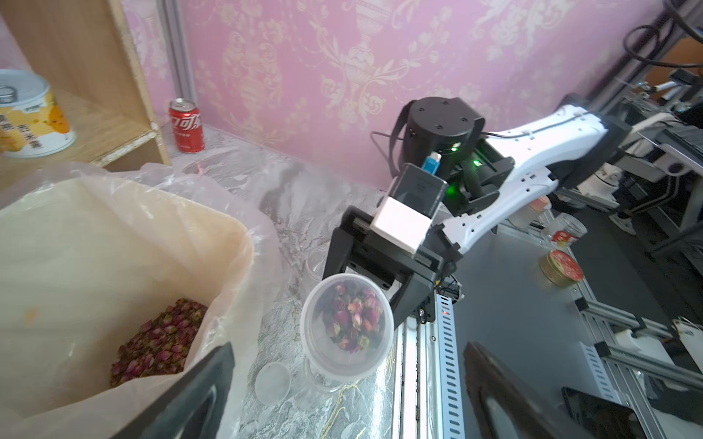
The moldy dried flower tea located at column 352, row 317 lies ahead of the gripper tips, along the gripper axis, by 4.6 cm.
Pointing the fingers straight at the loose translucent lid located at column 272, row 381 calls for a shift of 12.3 cm left and 31.5 cm down.
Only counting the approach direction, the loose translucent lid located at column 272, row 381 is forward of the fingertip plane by 17.9 cm.
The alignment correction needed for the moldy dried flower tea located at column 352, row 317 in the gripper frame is 0.2 cm right and 3.2 cm down.
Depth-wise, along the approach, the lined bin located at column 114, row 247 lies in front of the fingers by 18.3 cm.
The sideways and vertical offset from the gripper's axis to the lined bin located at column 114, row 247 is 27.9 cm left and 7.6 cm down.
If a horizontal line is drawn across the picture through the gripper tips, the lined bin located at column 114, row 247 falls above it.
